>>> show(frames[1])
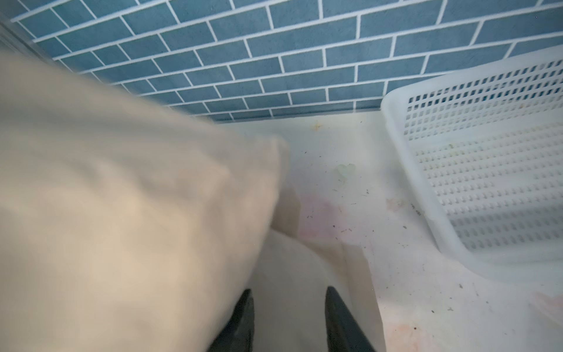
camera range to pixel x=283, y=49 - 40 centimetres
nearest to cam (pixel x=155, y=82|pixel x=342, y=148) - pixel x=342, y=148
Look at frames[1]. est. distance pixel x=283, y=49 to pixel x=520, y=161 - 45 centimetres
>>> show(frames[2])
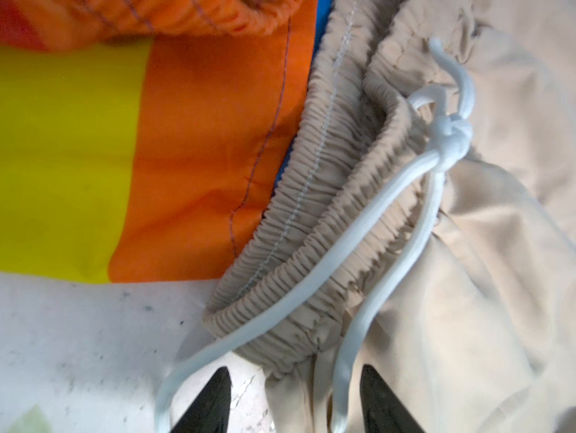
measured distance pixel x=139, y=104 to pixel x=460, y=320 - 15 centimetres
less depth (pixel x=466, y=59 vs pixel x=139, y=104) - pixel x=139, y=104
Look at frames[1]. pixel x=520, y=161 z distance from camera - 32 centimetres
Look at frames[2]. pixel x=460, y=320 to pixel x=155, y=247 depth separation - 3 centimetres
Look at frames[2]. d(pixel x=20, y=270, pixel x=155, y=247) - 4 centimetres
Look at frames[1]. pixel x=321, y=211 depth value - 36 centimetres
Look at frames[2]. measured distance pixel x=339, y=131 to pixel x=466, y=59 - 10 centimetres
